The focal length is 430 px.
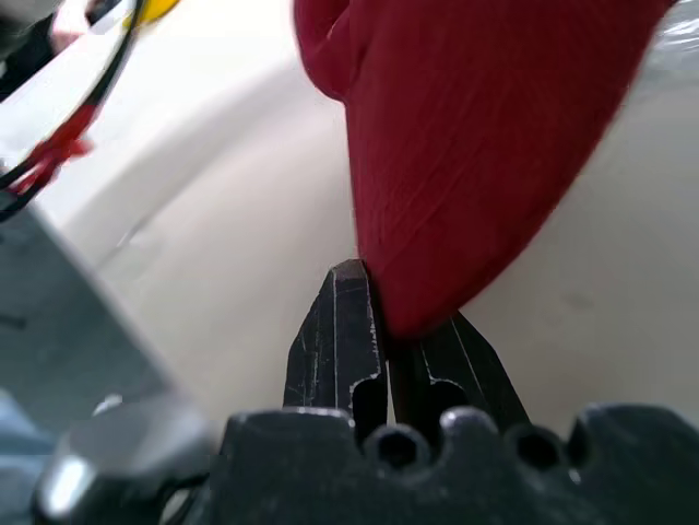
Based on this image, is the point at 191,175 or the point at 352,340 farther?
the point at 191,175

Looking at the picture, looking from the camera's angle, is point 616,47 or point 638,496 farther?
point 616,47

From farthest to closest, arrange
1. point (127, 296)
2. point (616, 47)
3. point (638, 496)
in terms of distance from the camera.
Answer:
1. point (127, 296)
2. point (616, 47)
3. point (638, 496)

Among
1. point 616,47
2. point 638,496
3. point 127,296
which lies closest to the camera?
point 638,496

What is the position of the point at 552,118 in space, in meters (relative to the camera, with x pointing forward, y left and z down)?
(0.073, -0.036, -0.025)

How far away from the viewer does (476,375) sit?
0.214 feet

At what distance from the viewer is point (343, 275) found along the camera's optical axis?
0.08 metres

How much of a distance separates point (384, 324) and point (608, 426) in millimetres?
36

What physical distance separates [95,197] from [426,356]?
27.4cm

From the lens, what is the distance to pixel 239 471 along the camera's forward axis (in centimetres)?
5.2

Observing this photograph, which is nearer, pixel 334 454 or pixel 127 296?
pixel 334 454

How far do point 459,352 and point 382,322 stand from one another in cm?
1.4

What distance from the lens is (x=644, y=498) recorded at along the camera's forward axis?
0.160 feet

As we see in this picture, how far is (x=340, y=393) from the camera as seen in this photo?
61mm

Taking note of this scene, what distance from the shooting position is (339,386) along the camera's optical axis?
2.41 inches

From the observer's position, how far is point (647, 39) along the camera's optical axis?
2.76 inches

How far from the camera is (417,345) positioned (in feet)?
0.23

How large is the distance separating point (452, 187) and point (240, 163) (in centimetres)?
19.3

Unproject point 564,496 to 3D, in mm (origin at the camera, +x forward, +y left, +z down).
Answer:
(49, -25, 27)

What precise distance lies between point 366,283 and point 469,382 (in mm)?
24

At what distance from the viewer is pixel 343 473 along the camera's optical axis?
0.05 meters

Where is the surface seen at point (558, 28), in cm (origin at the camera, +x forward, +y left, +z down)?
(7.0, -3.5, -3.8)
